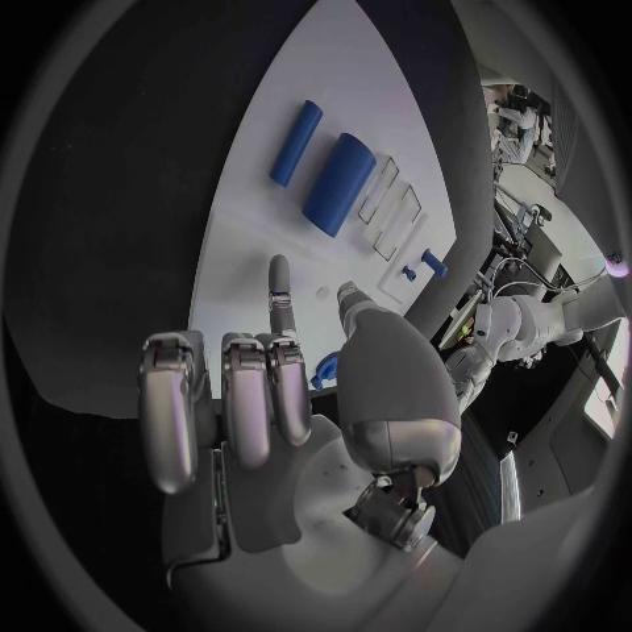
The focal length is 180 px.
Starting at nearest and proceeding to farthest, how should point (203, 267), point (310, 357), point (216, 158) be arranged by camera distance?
point (216, 158) < point (203, 267) < point (310, 357)

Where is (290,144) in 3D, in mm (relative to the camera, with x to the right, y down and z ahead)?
(-15, -91, 96)

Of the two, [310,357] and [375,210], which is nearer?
[375,210]

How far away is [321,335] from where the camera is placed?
0.806 feet

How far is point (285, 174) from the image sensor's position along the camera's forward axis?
10.5cm

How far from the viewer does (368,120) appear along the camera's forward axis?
0.112 meters

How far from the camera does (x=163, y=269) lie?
0.380 feet

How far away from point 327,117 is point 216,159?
3.34 inches

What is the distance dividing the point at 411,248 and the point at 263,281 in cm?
20.5

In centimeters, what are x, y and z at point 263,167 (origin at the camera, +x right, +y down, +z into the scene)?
(-3.5, -8.5, 10.8)

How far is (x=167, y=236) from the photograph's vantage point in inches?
4.13

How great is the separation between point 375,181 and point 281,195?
88 millimetres

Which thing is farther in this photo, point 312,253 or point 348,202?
point 312,253

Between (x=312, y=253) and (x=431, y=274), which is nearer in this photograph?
(x=312, y=253)

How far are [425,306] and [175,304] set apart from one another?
1.634 ft

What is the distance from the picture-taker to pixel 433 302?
41.7cm

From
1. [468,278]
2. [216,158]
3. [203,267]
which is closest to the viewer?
[216,158]

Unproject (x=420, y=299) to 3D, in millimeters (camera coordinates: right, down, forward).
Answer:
(250, -28, 363)

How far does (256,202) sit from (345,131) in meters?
0.087

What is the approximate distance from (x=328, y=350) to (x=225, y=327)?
175 mm

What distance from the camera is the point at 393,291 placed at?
10.56 inches

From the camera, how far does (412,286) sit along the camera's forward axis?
0.294 m

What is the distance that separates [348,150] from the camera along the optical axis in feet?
0.332
